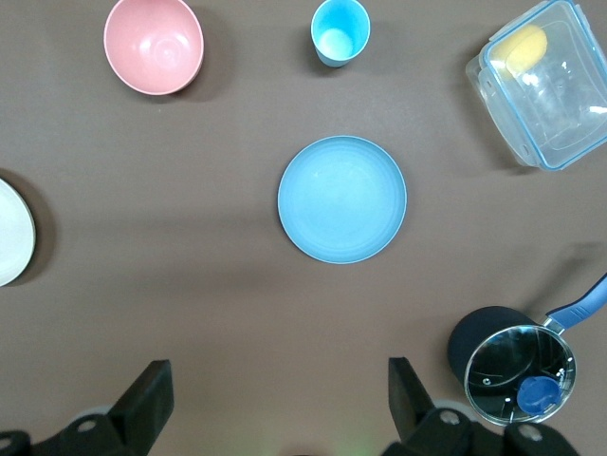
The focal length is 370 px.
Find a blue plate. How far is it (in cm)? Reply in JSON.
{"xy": [341, 199], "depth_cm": 58.3}
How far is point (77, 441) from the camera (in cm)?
9.7
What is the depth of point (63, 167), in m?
0.575
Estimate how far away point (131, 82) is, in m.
0.521
